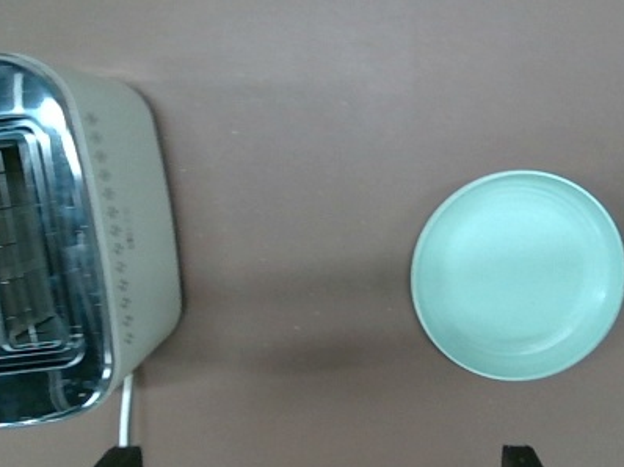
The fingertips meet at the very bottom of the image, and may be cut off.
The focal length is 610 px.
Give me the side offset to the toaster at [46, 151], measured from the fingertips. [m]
left: 0.191 m
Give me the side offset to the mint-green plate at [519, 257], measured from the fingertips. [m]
right: 0.159 m
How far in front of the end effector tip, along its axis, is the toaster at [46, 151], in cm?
around 22.8 cm
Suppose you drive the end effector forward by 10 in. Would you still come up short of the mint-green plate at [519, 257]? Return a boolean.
true
